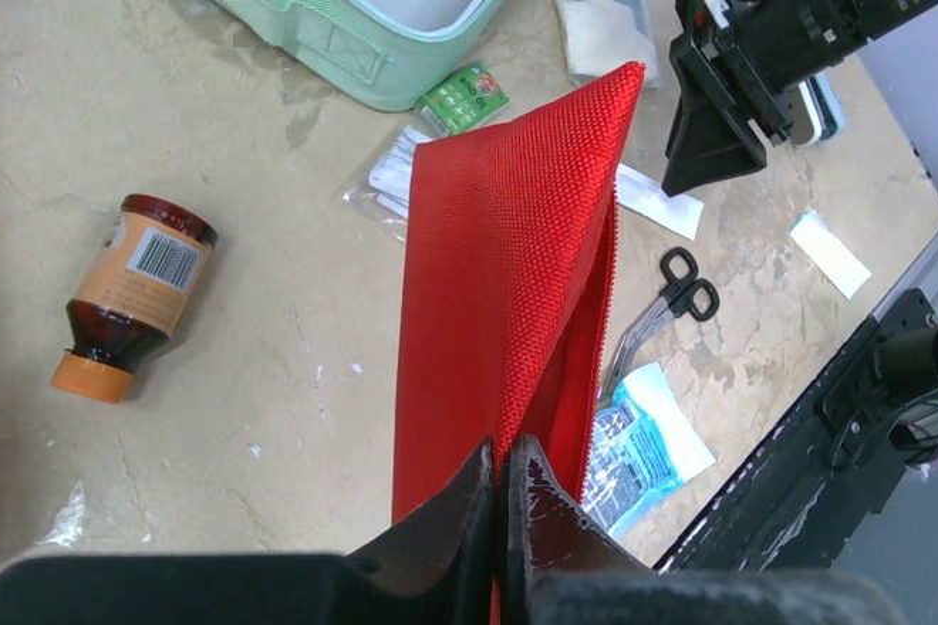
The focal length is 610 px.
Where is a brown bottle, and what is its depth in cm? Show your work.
Position in the image: (125, 304)
Endpoints: (79, 393), (180, 207)
Size in the image = √((180 - 79)² + (393 - 207)²) = 212 px
True size ≈ 9.8 cm
Depth = focal length · true size / size in the image = 610 · 9.8 / 212 = 28.2 cm
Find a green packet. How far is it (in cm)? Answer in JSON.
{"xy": [469, 98], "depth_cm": 40.5}
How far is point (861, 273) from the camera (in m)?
0.584
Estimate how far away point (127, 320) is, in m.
0.279
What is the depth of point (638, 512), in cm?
41.8
